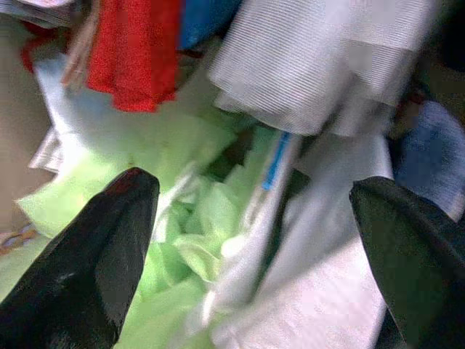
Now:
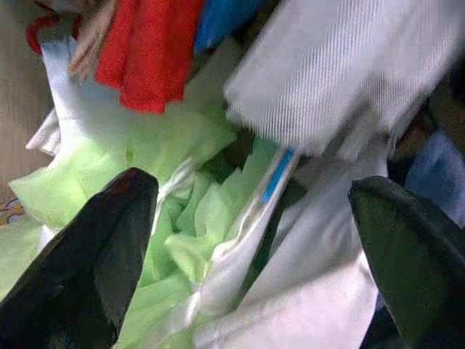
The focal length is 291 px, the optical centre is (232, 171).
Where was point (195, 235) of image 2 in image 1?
[203, 234]
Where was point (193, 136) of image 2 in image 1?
[192, 139]
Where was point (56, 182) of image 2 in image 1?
[62, 197]
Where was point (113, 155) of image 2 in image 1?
[115, 166]
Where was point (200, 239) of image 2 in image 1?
[208, 236]
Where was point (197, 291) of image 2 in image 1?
[210, 289]
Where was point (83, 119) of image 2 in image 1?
[83, 132]
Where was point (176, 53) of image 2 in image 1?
[163, 51]
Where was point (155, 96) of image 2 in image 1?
[146, 96]
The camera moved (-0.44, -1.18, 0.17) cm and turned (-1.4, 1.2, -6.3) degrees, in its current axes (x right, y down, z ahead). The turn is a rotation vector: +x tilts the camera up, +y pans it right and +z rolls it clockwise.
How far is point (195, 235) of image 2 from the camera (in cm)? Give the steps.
Same point in image 1: (203, 234)
Lens distortion: small
Without the rotation = (203, 234) rotated by (1.4, -1.2, 6.3) degrees = (191, 223)
Disparity in y = 223 − 235 = -12 px
Pixels from centre = 223 − 171 = 52 px
Depth = (focal length × move down − pixels from centre × move ahead) ÷ disparity = (291 × (-1.18) − 52 × 0.17) ÷ (-12) = (-343.38 − 8.84) ÷ (-12) = -352.22 ÷ (-12) = 29.4 cm
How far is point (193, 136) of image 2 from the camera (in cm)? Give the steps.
Same point in image 1: (192, 139)
Lens distortion: small
Without the rotation = (192, 139) rotated by (1.4, -1.2, 6.3) degrees = (190, 127)
Disparity in y = 127 − 136 = -9 px, too small to triangulate
Depth ≈ 38.0 cm
